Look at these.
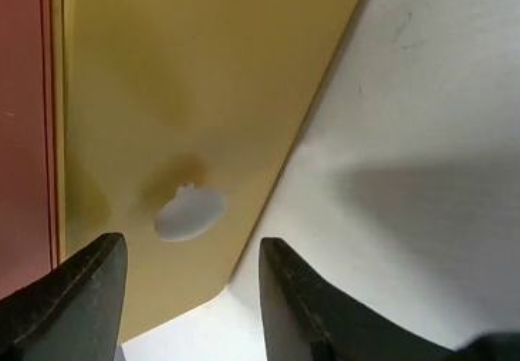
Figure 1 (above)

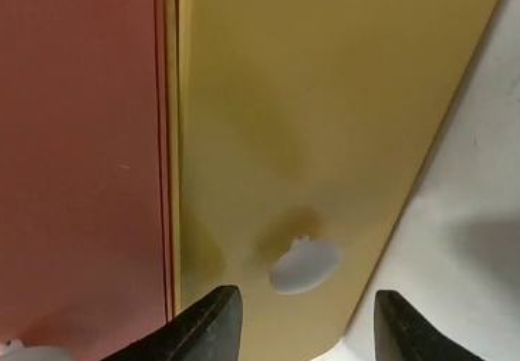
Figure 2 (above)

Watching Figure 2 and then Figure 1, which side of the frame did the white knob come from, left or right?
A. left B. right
B
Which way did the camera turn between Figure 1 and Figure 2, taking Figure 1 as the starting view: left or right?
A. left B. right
A
